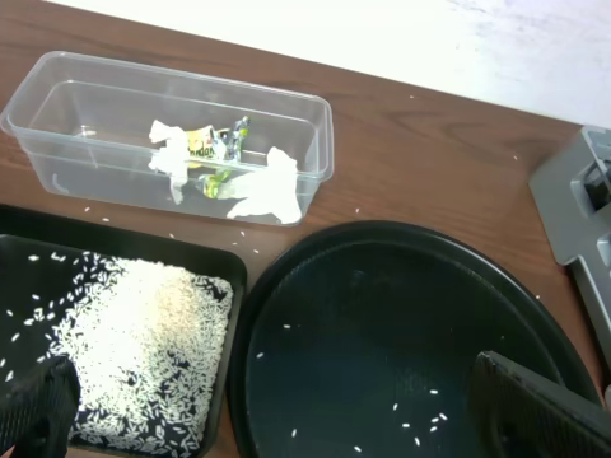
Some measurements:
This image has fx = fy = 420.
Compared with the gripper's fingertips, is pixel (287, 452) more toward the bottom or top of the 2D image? bottom
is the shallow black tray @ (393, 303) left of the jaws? no
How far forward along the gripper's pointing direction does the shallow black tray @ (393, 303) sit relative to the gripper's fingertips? around 29.3 centimeters
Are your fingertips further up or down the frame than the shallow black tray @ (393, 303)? down
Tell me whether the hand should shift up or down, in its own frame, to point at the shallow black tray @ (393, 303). down
